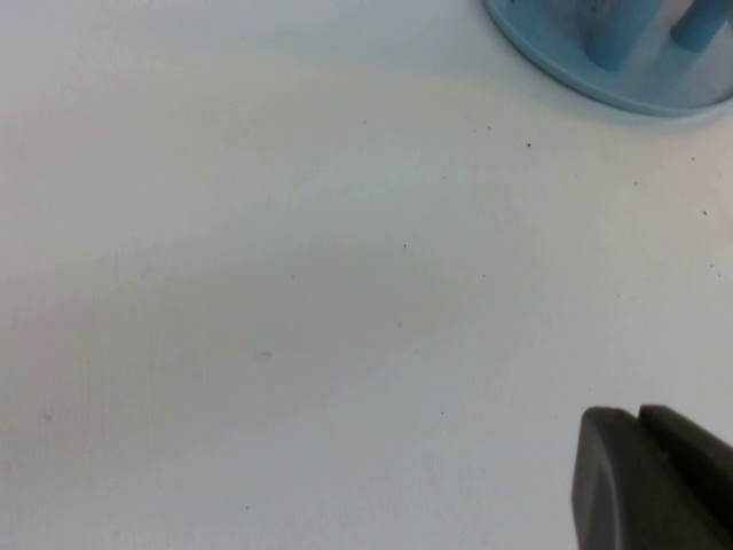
What distance is the stand near x=596, y=69 from the camera at? -> 39.8 centimetres
Which is closer to the camera if you compare the spot at x=493, y=350 and the spot at x=368, y=142? -> The spot at x=493, y=350
The spot at x=86, y=189 is it farther from camera than the spot at x=340, y=17? -> No
